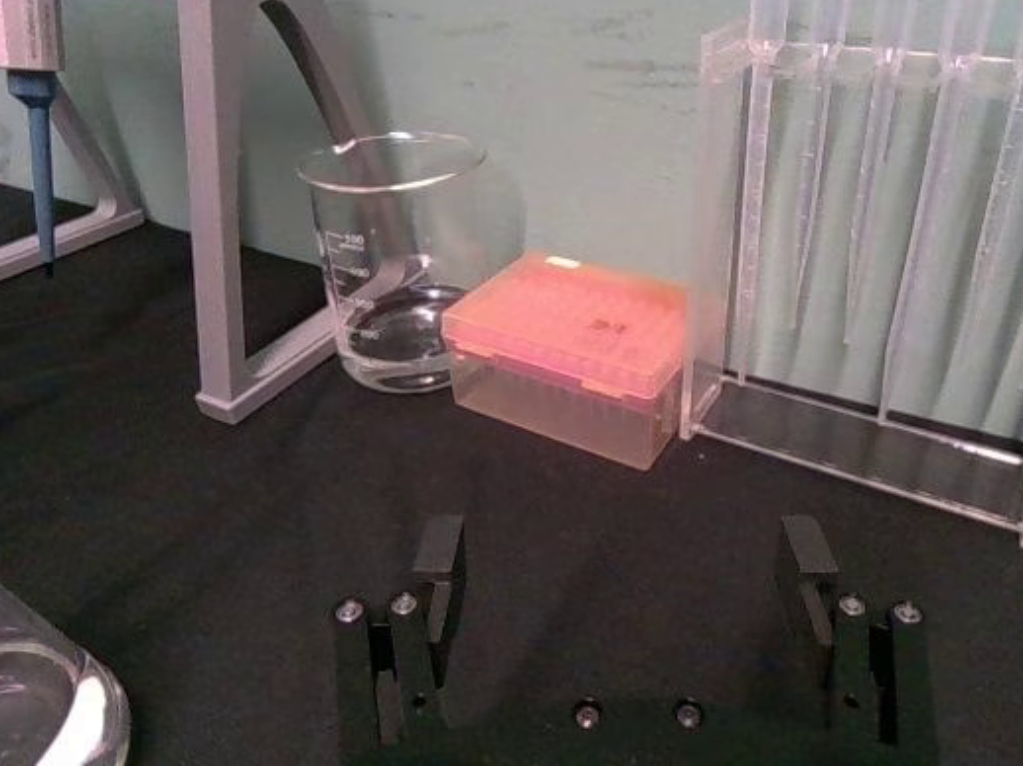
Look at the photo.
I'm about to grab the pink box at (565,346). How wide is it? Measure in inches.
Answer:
~4.6 in
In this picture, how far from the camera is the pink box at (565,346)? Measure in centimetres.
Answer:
~35.2 cm
